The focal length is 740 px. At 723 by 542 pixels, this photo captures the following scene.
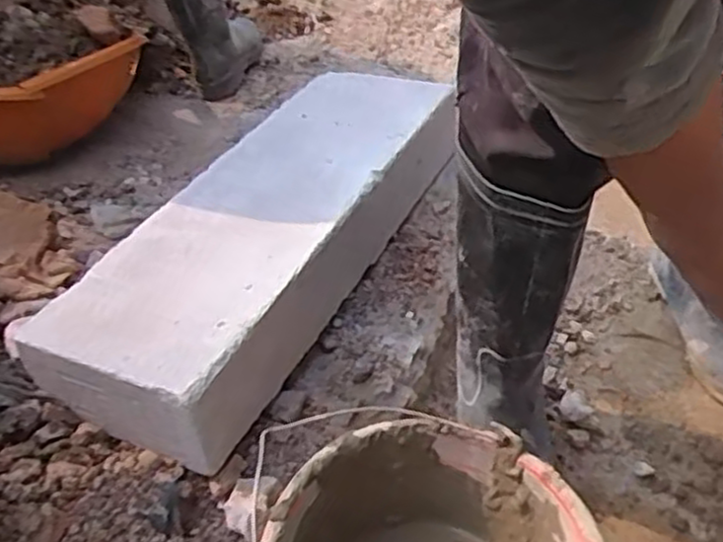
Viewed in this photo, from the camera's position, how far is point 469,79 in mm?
536

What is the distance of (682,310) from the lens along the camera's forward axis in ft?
2.743

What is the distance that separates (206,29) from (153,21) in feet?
0.596

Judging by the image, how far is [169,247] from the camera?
719 mm

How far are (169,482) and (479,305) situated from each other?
0.293m

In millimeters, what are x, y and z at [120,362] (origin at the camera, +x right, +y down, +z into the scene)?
(-196, 75, 600)

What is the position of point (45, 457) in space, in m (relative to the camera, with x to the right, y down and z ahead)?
(-0.262, 0.154, 0.610)

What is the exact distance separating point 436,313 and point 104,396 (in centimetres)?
36.7

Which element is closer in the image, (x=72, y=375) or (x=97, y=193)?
(x=72, y=375)

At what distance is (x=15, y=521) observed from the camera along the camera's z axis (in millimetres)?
532

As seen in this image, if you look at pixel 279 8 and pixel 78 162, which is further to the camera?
pixel 279 8

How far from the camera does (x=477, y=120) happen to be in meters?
0.522

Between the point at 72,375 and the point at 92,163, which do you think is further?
the point at 92,163

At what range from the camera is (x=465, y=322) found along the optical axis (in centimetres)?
65.7

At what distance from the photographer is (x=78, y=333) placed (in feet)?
2.056

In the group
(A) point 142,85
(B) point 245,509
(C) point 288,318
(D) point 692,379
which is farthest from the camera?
(A) point 142,85

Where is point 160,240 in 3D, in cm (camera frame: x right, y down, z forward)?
(-19.8, -3.0, 72.6)

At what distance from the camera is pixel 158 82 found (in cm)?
123.2

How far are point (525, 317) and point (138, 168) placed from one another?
665 mm

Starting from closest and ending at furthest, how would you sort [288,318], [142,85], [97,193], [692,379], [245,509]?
[245,509] → [288,318] → [692,379] → [97,193] → [142,85]

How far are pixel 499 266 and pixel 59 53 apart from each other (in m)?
0.945

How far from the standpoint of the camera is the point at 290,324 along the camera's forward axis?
690 mm

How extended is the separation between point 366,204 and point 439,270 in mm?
122
